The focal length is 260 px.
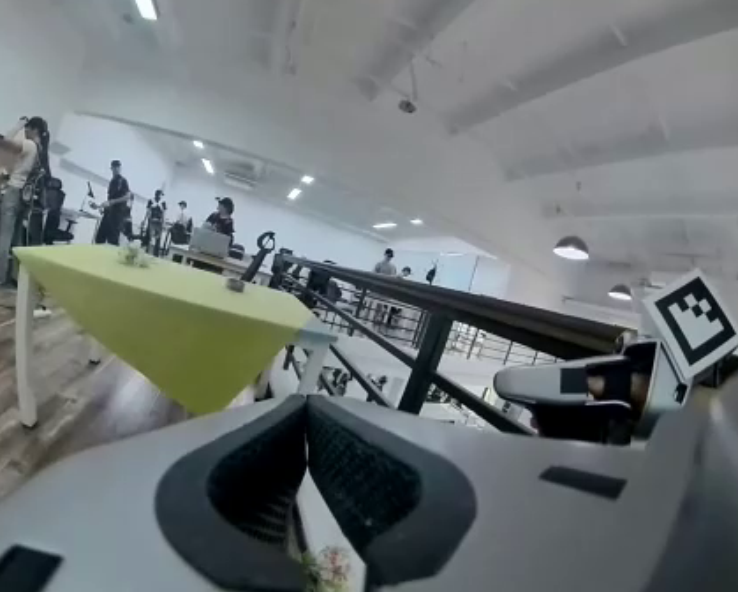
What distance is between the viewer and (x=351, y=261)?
6.945 m

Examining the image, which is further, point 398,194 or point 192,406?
point 398,194

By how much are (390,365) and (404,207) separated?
2379mm

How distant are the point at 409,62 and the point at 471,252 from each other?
4524 mm

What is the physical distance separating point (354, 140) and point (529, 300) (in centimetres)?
487.6

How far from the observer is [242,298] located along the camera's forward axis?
1.008m

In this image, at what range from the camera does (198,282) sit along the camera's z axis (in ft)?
3.250

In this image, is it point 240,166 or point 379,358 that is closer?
point 379,358

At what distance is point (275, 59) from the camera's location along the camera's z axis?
2432 mm

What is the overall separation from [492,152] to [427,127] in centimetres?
136.8

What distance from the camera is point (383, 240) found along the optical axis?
23.500 feet

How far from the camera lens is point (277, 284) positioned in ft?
10.493

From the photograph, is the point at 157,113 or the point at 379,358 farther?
the point at 379,358

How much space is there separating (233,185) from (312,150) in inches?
144.34

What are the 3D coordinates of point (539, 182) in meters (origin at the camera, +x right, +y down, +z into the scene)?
(3.564, -2.173, 4.930)

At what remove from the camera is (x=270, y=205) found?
6.075 metres

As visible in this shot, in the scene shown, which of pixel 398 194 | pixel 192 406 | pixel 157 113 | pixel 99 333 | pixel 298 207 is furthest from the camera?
pixel 298 207

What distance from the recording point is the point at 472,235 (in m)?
4.497

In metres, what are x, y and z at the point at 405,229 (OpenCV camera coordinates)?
(0.940, -1.609, 6.545)

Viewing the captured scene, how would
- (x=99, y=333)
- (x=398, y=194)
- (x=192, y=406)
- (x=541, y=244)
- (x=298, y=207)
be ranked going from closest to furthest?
(x=99, y=333)
(x=192, y=406)
(x=398, y=194)
(x=541, y=244)
(x=298, y=207)

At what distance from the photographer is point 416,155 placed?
147.94 inches

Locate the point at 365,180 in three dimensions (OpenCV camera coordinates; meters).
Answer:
(-0.005, -1.577, 3.480)

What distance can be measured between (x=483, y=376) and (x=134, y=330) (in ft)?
17.735
